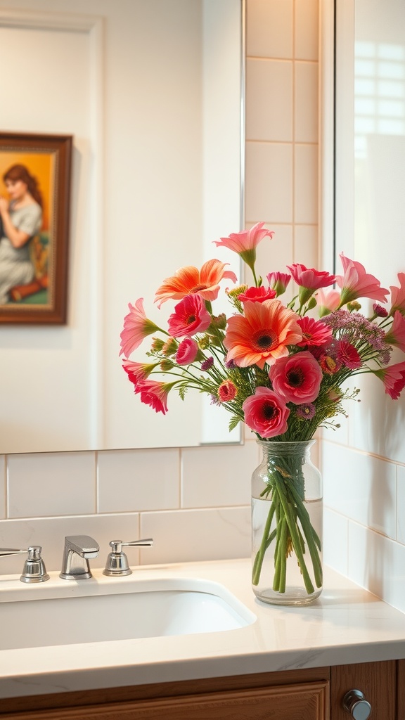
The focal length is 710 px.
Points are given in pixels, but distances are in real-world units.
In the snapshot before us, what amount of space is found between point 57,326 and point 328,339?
54 centimetres

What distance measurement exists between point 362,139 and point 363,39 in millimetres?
172

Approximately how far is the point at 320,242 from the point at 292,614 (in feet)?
2.37

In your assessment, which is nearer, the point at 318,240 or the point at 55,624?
the point at 55,624

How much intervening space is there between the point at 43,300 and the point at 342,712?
0.84 meters

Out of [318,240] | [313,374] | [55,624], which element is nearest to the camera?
[313,374]

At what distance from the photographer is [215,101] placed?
1.38 metres

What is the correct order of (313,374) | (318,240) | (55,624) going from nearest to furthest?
(313,374) < (55,624) < (318,240)

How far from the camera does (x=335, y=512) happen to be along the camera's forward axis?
1.33 meters

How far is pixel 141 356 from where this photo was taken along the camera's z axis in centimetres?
137

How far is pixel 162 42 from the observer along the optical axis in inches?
53.6

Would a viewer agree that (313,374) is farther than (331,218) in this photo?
No

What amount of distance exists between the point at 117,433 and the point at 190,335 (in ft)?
1.23

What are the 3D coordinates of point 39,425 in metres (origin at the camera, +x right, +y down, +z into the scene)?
(-0.30, 0.12, 1.30)

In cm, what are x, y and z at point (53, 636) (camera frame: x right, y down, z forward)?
(-26, 47, 121)

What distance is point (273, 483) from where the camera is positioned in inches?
43.8

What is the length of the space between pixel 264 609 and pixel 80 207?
785mm

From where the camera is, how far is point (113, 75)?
1.34m

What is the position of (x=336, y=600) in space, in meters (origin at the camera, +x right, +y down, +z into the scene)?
(0.22, 0.39, 1.15)

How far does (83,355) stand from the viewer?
4.38 feet

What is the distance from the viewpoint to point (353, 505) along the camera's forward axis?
126cm

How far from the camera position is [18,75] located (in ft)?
4.24
